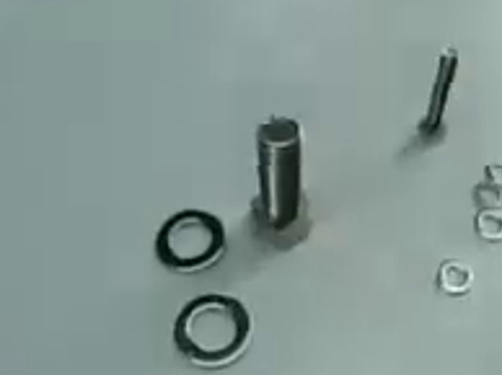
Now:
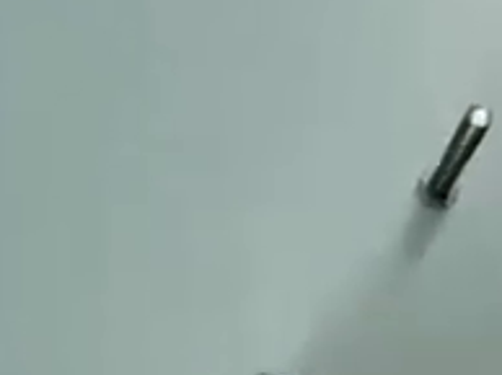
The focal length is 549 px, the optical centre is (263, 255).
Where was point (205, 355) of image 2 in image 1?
[242, 181]
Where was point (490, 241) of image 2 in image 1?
[461, 172]
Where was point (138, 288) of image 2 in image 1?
[213, 137]
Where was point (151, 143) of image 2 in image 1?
[250, 70]
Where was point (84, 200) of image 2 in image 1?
[196, 88]
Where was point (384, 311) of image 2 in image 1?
[371, 188]
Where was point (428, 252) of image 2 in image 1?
[414, 167]
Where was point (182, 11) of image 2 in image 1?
[295, 11]
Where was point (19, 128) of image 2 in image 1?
[167, 44]
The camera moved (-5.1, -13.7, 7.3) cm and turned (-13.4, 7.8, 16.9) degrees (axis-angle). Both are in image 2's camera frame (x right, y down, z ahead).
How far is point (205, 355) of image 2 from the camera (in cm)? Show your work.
Match in image 1: (242, 181)
Lens distortion: small
With the camera's turn undone = (242, 181) rotated by (13.4, -7.8, -16.9) degrees = (121, 64)
Parallax in y = 64 - 355 = -291 px
Pixels from centre = 64 - 255 = -191 px
Depth = (focal length * move down - pixels from centre * move ahead) / parallax = (549 * (-13.7) - (-191) * 7.3) / (-291) = (-7521.3 - (-1394.3)) / (-291) = -6127 / (-291) = 21.1 cm
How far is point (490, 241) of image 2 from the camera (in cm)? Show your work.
Match in image 1: (461, 172)
Lens distortion: too large to triangulate
Estimated depth: about 21.8 cm
